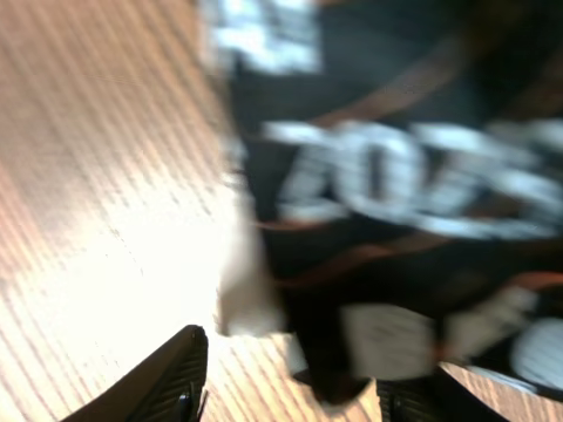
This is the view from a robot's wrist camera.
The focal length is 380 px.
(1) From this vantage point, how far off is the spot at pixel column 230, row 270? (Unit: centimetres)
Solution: 17.3 centimetres
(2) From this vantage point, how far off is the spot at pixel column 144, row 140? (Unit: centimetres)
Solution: 16.2 centimetres
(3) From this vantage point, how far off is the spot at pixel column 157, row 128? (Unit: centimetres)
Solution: 16.0 centimetres
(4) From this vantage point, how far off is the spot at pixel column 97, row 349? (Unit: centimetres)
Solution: 19.7 centimetres
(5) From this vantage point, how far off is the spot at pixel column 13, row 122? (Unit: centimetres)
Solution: 16.9 centimetres
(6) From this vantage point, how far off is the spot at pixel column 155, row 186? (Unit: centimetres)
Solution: 16.8 centimetres
